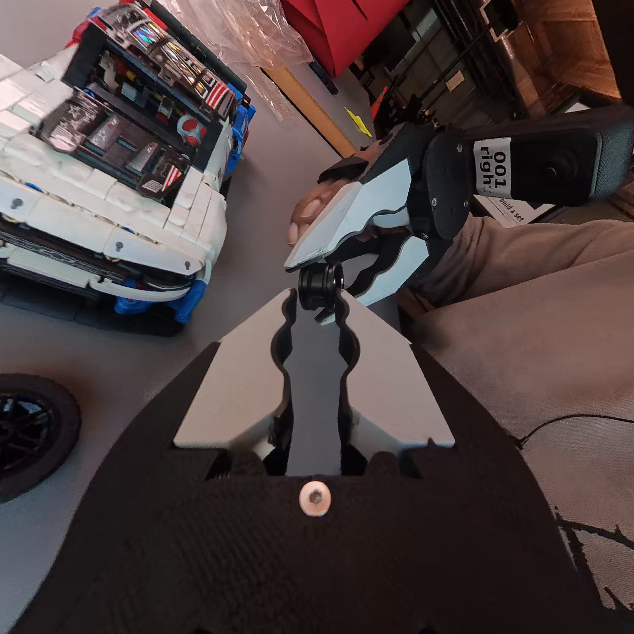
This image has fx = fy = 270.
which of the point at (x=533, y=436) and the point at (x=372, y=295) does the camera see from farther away the point at (x=533, y=436)
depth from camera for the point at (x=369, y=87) 441.8 centimetres
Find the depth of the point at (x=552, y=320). 26.1 centimetres
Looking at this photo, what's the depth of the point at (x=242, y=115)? 25.0 centimetres
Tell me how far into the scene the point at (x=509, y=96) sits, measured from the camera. 469.6 centimetres
